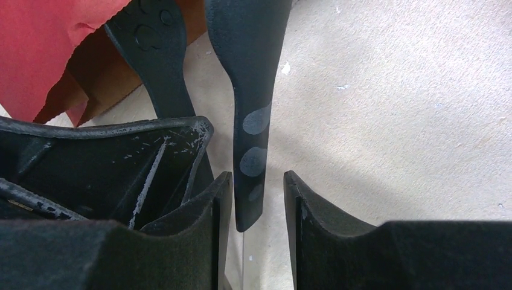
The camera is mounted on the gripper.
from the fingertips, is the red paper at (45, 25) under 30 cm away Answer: Yep.
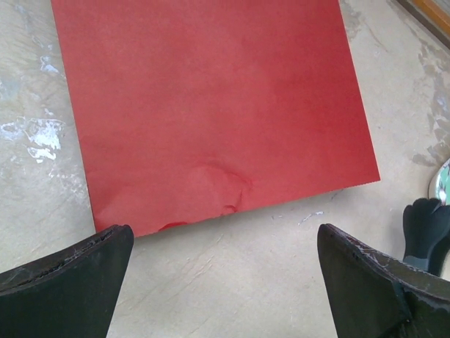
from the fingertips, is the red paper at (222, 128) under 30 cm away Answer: Yep.
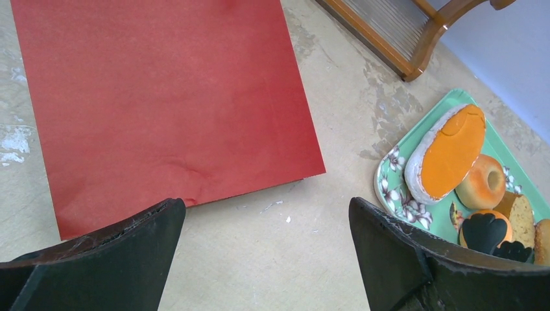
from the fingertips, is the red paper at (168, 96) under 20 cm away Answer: Yep.
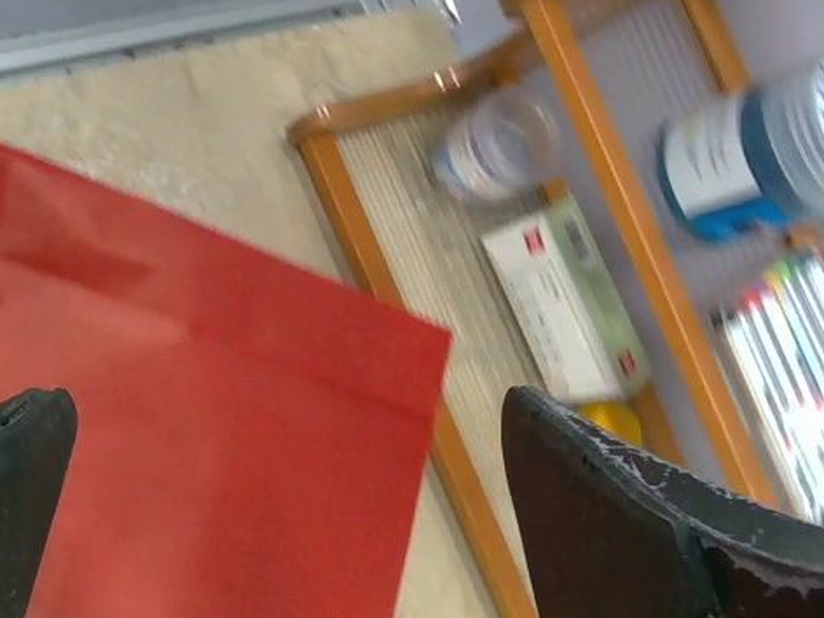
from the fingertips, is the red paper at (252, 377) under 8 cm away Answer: Nope.
